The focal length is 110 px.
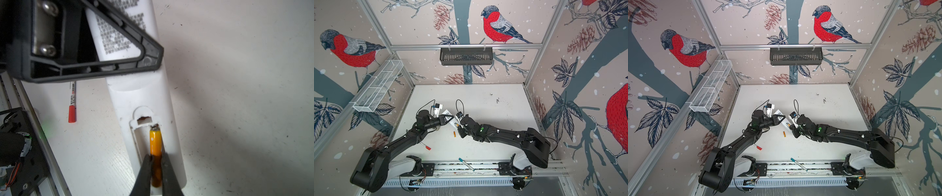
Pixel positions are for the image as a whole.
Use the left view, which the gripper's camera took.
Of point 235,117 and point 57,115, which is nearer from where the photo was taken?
point 235,117

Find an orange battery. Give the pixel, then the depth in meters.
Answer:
(155, 140), 0.088 meters

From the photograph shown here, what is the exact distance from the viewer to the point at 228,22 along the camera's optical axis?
0.294 m

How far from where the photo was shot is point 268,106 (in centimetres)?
20.5

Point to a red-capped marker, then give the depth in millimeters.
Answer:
(72, 111), 266 millimeters

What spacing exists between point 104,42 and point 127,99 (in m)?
0.041

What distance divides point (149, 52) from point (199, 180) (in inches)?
8.15

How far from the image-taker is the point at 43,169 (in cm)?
22.5

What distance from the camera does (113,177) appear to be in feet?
0.677

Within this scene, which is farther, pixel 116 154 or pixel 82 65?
pixel 116 154

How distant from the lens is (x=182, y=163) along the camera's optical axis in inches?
3.84

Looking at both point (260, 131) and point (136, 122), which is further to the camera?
point (260, 131)

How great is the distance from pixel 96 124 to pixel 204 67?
27.8cm

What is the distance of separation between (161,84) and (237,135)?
0.643 ft

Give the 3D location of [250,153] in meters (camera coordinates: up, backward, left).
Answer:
(-0.090, -0.184, -0.157)

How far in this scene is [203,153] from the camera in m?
0.196

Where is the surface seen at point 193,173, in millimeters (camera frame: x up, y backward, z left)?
(-123, -188, -64)

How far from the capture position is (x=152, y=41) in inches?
2.82

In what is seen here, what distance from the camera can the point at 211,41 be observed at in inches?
11.05
